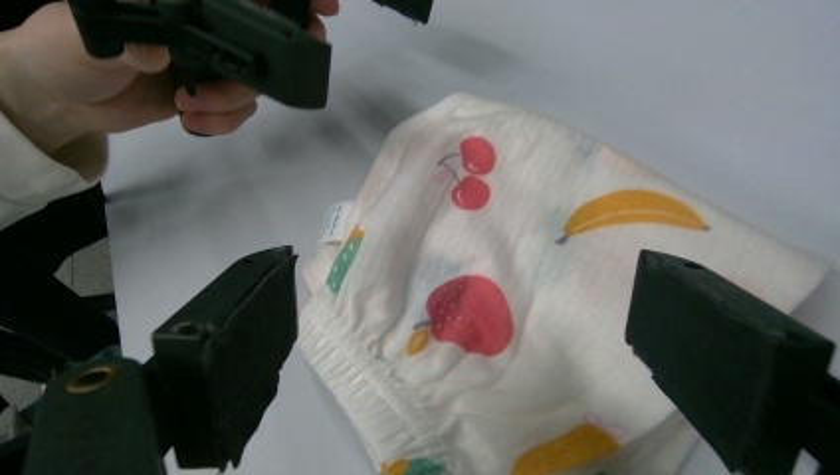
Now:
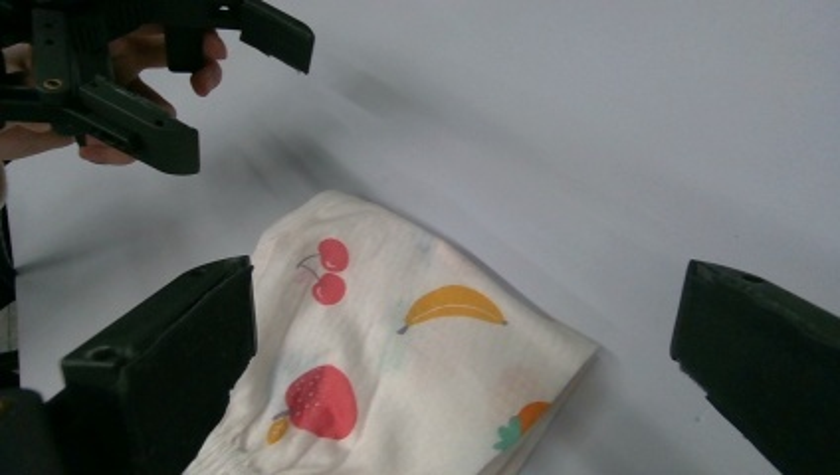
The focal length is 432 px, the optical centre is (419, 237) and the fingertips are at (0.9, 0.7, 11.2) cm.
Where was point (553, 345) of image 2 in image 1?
[779, 253]
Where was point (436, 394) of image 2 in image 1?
[613, 309]
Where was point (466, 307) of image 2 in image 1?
[649, 213]
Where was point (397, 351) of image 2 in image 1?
[556, 262]
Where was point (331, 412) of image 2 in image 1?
[478, 327]
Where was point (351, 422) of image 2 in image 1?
[506, 337]
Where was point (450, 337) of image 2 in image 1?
[627, 246]
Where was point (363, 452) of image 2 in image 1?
[523, 370]
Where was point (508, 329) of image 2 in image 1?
[711, 235]
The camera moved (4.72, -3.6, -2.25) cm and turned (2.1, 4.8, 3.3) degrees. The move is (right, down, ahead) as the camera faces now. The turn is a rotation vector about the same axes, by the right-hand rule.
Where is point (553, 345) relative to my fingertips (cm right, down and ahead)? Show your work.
Match in image 1: (779, 253)
Lens distortion: small
With the camera's turn undone = (779, 253) rotated by (-2.1, -4.8, -3.3) degrees = (723, 249)
Parallax in x = 723 - 553 = 170 px
Pixels from centre = 723 - 419 = 304 px
Depth = (focal length * move right - pixels from centre * move ahead) / parallax = (432 * 4.72 - 304 * (-2.25)) / 170 = (2039.04 - (-684)) / 170 = 2723.04 / 170 = 16.0 cm
Right of the camera = (x - centre x) * depth / focal length = (553 - 419) * 16.0 / 432 = 5.0 cm
Down from the camera = (y - centre y) * depth / focal length = (345 - 237) * 16.0 / 432 = 4.0 cm
From the fingertips = (right, down, depth) - fingertips = (5.0, 4.0, 16.0) - (0.9, 0.7, 11.2) = (4.1, 3.3, 4.8) cm
Between the fingers? no
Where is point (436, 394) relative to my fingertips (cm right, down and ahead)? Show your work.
Match in image 1: (613, 309)
Lens distortion: small
With the camera's turn undone = (613, 309) rotated by (-2.1, -4.8, -3.3) degrees = (576, 313)
Parallax in x = 576 - 436 = 140 px
Pixels from centre = 576 - 419 = 157 px
Depth = (focal length * move right - pixels from centre * move ahead) / parallax = (432 * 4.72 - 157 * (-2.25)) / 140 = (2039.04 - (-353.25)) / 140 = 2392.29 / 140 = 17.1 cm
Right of the camera = (x - centre x) * depth / focal length = (436 - 419) * 17.1 / 432 = 0.7 cm
Down from the camera = (y - centre y) * depth / focal length = (394 - 237) * 17.1 / 432 = 6.2 cm
From the fingertips = (right, down, depth) - fingertips = (0.7, 6.2, 17.1) - (0.9, 0.7, 11.2) = (-0.2, 5.5, 5.9) cm
Between the fingers? no
